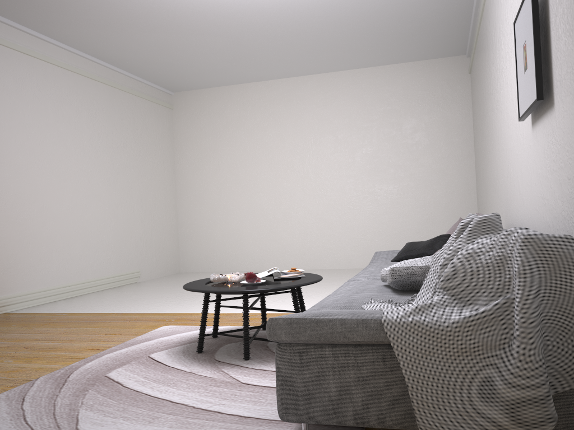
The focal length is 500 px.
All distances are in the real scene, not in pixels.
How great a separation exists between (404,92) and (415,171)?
125cm

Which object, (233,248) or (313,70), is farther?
(233,248)

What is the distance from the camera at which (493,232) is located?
6.04ft

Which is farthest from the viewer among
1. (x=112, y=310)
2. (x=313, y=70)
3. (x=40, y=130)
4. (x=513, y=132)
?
(x=313, y=70)

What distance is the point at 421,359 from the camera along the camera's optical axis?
1624 millimetres

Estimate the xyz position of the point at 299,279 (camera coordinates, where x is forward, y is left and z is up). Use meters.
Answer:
(3.39, 0.05, -0.43)

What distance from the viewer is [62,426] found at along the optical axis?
2118 millimetres

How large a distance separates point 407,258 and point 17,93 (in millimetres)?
4718

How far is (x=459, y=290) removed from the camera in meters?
1.71

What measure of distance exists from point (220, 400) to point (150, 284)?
5.27 meters

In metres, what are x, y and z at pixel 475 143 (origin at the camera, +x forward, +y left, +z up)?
(7.33, -2.48, 1.07)

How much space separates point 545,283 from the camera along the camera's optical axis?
5.14ft

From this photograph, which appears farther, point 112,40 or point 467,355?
point 112,40

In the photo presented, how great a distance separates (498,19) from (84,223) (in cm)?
541

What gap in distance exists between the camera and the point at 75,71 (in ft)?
21.3

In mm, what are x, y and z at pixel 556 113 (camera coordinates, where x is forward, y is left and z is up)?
(2251, -1133, 464)

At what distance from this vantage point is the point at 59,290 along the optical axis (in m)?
6.01

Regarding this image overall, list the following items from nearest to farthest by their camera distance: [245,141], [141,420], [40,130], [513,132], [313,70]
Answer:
[141,420] < [513,132] < [40,130] < [313,70] < [245,141]

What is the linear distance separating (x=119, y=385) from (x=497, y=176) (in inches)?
146

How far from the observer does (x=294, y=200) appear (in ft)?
27.2

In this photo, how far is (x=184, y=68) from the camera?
749cm

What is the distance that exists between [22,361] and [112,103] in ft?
15.9

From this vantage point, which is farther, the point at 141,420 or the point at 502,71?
the point at 502,71
